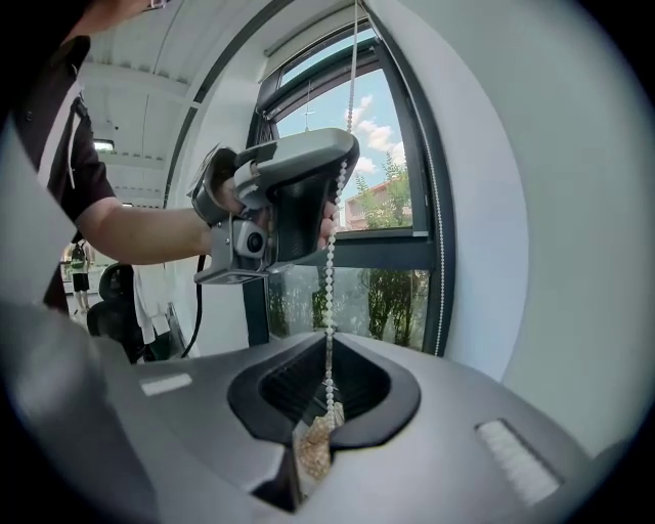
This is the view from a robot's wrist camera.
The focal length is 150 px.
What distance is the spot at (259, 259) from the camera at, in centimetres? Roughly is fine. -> approx. 13 cm
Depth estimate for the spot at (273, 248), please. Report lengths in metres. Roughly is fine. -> approx. 0.15 m
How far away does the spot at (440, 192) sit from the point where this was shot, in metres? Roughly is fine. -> approx. 0.25 m
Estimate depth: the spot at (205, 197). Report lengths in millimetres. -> approx. 102 mm
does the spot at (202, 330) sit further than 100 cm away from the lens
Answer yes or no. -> no
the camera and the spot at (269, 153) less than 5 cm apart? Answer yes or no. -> no
